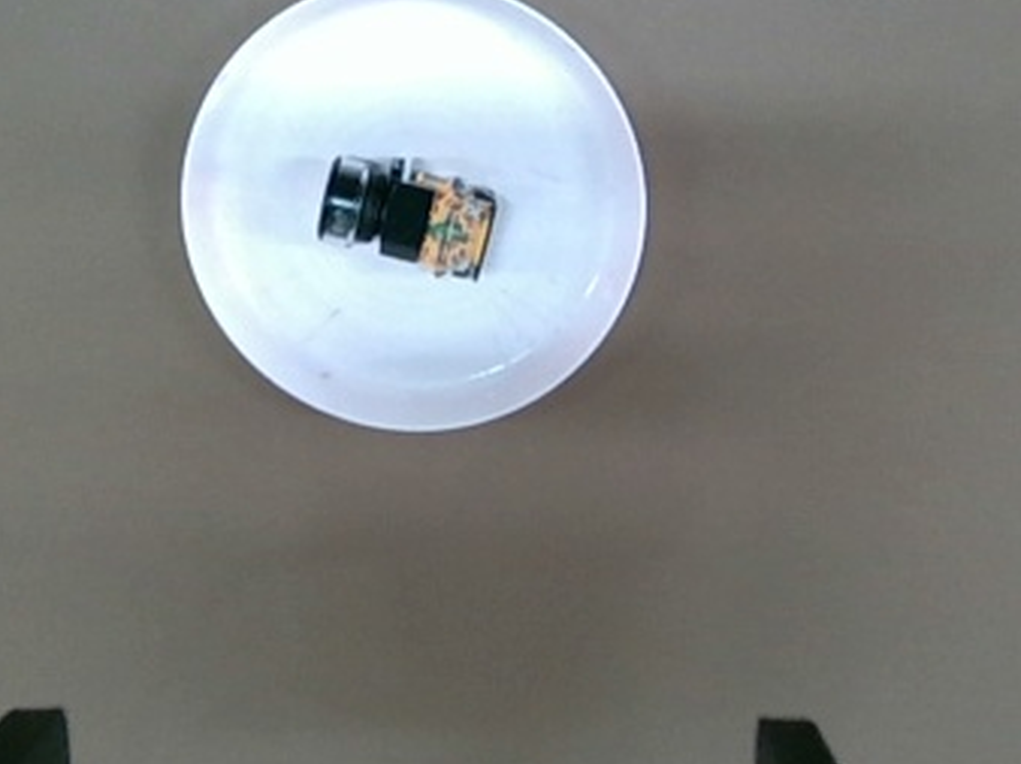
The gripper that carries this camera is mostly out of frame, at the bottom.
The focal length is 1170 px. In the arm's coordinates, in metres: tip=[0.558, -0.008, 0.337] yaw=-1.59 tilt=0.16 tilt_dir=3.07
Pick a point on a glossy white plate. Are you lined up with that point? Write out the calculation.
Glossy white plate: pixel (524, 348)
Spot straight below the gripper: (469, 262)
Offset right in the image ≈ 0.021 m
Offset up in the image ≈ -0.044 m
Image right, in the arm's axes = (cos(yaw), sin(yaw)) = (cos(-1.59), sin(-1.59)) = (-0.019, -1.000)
Image up, in the arm's axes = (-sin(yaw), cos(yaw)) = (1.000, -0.019)
Move = offset right × image right + offset up × image up = 0.021 × (-0.019, -1.000) + (-0.044) × (1.000, -0.019) = (-0.044, -0.020) m
Goal = tip + move = (0.558, -0.008) + (-0.044, -0.020) = (0.514, -0.028) m
Length of the move = √((-0.044)² + (-0.020)²) = 0.048 m
Lined up (within 0.02 m)? 0.048 ≥ 0.02, so no
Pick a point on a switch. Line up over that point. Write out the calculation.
Switch: pixel (409, 215)
Spot straight below the gripper: (469, 262)
Offset right in the image ≈ -0.023 m
Offset up in the image ≈ 0.019 m
Image right, in the arm's axes = (cos(yaw), sin(yaw)) = (cos(-1.59), sin(-1.59)) = (-0.019, -1.000)
Image up, in the arm's axes = (-sin(yaw), cos(yaw)) = (1.000, -0.019)
Move = offset right × image right + offset up × image up = -0.023 × (-0.019, -1.000) + 0.019 × (1.000, -0.019) = (0.019, 0.023) m
Goal = tip + move = (0.558, -0.008) + (0.019, 0.023) = (0.577, 0.015) m
Length of the move = √(0.019² + 0.023²) = 0.030 m
Already lined up (within 0.02 m)? 0.030 ≥ 0.02, so no
